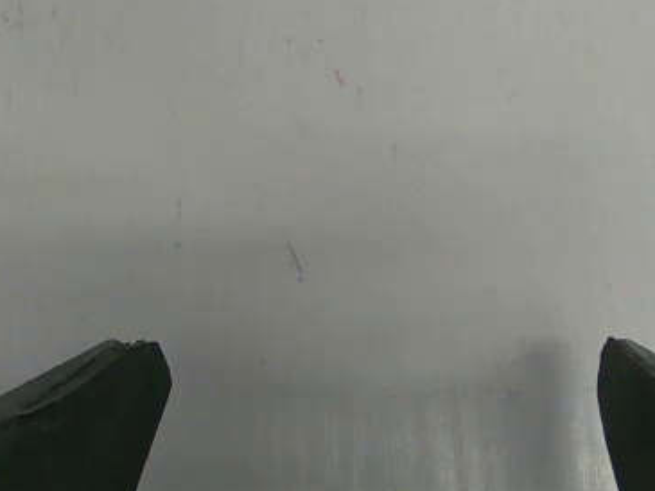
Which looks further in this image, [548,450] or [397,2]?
[397,2]

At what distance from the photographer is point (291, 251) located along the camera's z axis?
0.18 meters

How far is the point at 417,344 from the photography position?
0.569 feet

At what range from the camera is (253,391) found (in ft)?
0.56

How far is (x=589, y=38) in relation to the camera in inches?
8.00

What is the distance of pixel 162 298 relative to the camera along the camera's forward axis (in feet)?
0.58

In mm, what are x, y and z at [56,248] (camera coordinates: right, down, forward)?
(-61, 1, 181)

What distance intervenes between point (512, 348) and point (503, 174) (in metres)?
0.04

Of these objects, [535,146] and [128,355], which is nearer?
[128,355]

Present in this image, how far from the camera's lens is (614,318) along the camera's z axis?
176 millimetres

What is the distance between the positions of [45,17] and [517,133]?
0.12 m

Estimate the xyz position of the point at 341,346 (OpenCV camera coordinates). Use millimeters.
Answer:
(3, 23, 173)

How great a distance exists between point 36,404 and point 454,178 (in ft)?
0.37

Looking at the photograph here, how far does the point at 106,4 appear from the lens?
0.20 m

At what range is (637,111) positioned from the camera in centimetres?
19.6

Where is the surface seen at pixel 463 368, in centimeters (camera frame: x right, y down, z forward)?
(3.1, 2.7, 17.2)

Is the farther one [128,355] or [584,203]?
[584,203]

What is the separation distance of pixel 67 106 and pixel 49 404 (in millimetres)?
102

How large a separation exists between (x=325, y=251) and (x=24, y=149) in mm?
75

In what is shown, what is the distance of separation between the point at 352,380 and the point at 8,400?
0.259 ft

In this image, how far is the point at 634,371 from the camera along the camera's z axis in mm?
126
